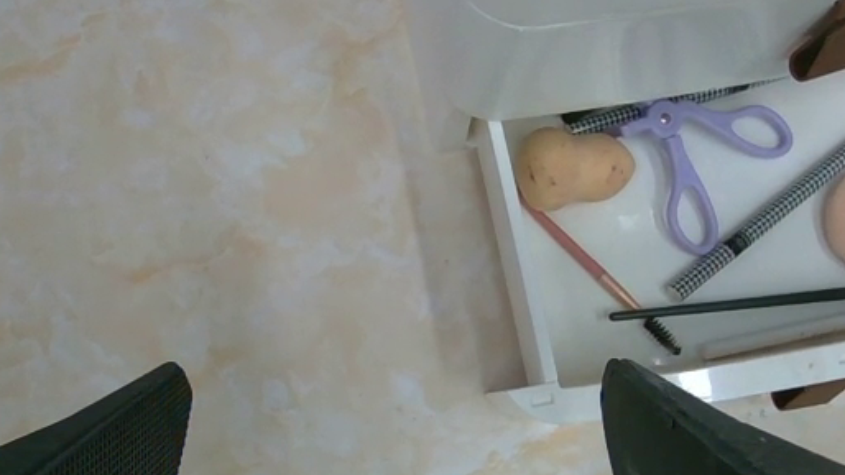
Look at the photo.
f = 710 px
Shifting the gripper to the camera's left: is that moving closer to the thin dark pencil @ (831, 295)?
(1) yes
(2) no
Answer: (2) no
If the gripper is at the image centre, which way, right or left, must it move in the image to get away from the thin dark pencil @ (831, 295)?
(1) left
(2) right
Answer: (1) left
